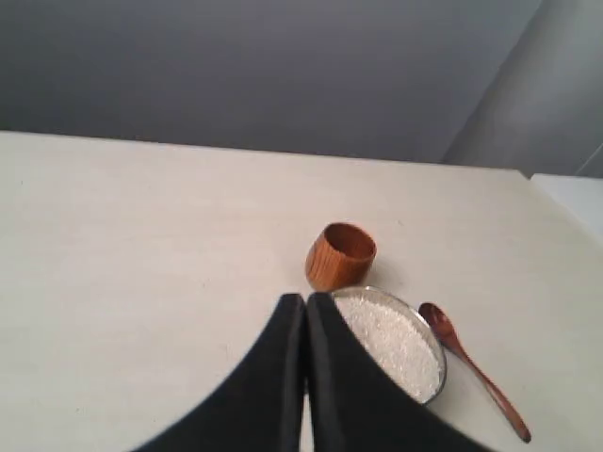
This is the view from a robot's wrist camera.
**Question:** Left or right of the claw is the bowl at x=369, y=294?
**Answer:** right

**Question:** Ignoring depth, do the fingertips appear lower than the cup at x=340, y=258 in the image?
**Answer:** yes

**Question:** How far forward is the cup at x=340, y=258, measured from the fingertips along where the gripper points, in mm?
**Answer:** 371 mm

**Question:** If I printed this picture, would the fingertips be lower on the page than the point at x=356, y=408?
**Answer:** no

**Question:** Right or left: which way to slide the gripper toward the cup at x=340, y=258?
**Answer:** right

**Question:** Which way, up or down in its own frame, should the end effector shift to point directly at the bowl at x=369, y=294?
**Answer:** down

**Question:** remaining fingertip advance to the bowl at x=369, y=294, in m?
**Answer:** 0.350 m

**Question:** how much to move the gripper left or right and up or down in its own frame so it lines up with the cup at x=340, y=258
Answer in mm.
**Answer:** 44 mm right / 170 mm down

